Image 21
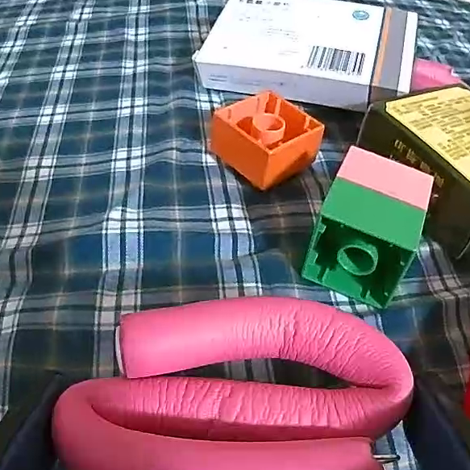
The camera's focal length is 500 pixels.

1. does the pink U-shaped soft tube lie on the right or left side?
Left
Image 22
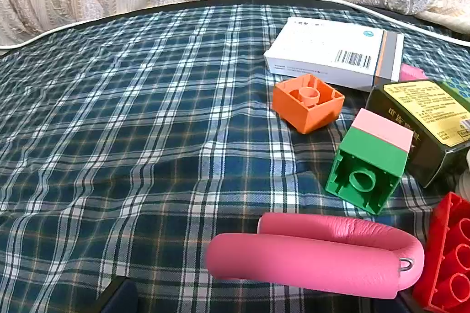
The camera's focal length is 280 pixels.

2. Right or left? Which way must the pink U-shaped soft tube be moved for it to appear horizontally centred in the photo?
Left
